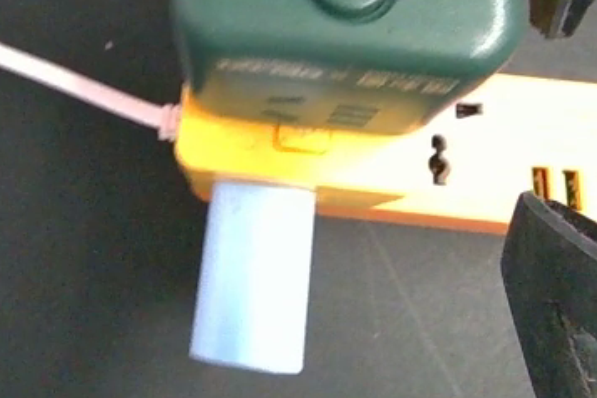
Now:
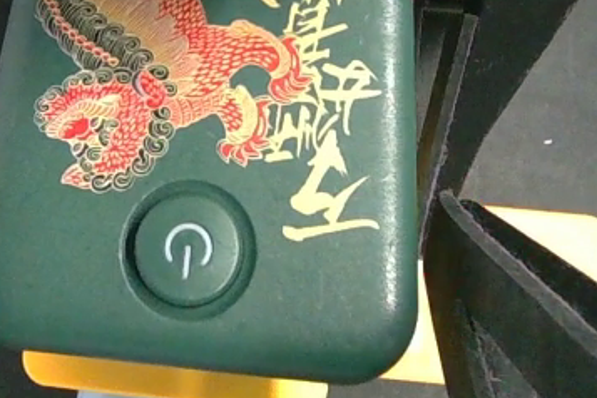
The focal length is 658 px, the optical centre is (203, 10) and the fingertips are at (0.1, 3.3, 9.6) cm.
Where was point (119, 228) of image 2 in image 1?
out of view
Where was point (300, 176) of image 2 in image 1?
out of view
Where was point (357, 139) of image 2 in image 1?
out of view
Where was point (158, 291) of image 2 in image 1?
[330, 2]
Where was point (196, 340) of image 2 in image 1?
[360, 38]
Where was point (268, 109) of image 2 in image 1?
out of view
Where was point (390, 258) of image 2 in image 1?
out of view
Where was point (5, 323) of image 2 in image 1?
[219, 26]
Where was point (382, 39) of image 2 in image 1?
out of view
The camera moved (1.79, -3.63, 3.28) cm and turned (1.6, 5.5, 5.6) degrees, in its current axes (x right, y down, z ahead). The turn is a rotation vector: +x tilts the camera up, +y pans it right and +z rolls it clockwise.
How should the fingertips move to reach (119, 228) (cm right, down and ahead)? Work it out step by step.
Match in image 1: out of view, so can't triangulate
Estimated depth: about 8.0 cm
Right of the camera = (x - centre x) * depth / focal length = (119 - 203) * 8.0 / 658 = -1.0 cm
Down from the camera = (y - centre y) * depth / focal length = (228 - 10) * 8.0 / 658 = 2.7 cm
From the fingertips = (right, down, depth) - fingertips = (-1.0, 2.7, 8.0) - (0.1, 3.3, 9.6) = (-1.1, -0.6, -1.6) cm
Between the fingers? maybe
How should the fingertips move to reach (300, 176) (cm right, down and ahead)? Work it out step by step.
Match in image 1: out of view, so can't triangulate
Estimated depth: about 8.1 cm
Right of the camera = (x - centre x) * depth / focal length = (300 - 203) * 8.1 / 658 = 1.2 cm
Down from the camera = (y - centre y) * depth / focal length = (176 - 10) * 8.1 / 658 = 2.0 cm
From the fingertips = (right, down, depth) - fingertips = (1.2, 2.0, 8.1) - (0.1, 3.3, 9.6) = (1.1, -1.3, -1.5) cm
Between the fingers? maybe
